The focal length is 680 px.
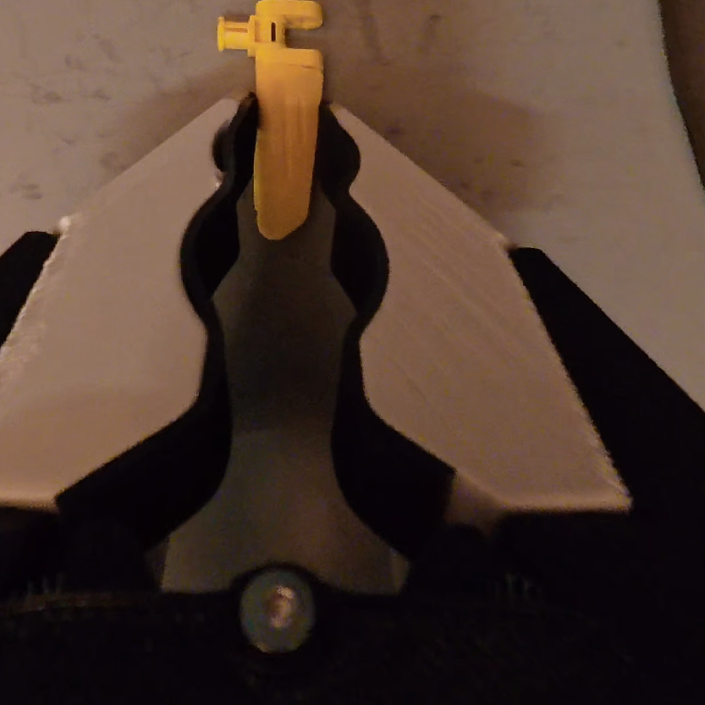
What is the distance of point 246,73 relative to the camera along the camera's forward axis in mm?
142

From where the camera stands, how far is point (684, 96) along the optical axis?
17.0 cm

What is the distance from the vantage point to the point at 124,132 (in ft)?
0.446

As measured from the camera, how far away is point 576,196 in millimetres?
165

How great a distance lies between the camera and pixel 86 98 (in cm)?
13.3

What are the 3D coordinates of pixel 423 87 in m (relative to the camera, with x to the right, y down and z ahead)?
(0.017, -0.064, 0.154)

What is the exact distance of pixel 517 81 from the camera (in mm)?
160

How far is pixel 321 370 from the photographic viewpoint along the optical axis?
0.489 feet

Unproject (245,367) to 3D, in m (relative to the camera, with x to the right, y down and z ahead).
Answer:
(-0.022, 0.001, 0.145)

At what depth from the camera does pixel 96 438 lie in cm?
7.1

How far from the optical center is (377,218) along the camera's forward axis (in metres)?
0.099
